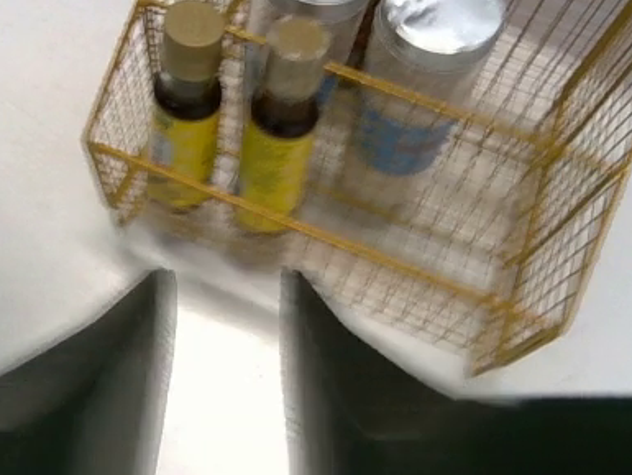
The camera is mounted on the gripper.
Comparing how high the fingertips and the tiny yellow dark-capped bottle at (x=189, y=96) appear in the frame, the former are lower.
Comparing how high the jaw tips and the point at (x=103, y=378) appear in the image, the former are higher.
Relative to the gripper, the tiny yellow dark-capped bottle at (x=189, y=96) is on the left.
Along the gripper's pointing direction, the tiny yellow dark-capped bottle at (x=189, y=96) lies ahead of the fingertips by 15 cm.
